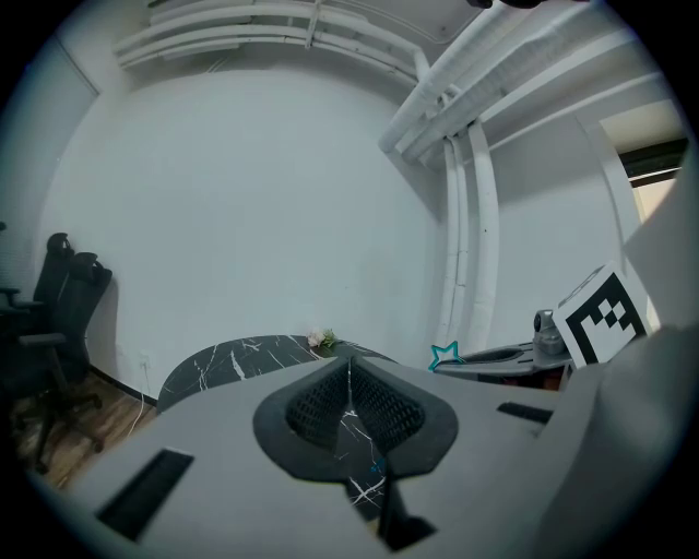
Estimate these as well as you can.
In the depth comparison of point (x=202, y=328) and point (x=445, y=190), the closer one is point (x=202, y=328).
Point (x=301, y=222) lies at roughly 878 millimeters from the camera.
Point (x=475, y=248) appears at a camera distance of 711 millimeters.
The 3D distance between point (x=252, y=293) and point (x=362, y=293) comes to 614 millimeters.
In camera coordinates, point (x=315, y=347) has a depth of 749 millimeters.
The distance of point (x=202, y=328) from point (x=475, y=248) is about 1490 millimeters.
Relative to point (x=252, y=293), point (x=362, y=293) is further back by 193 millimeters.
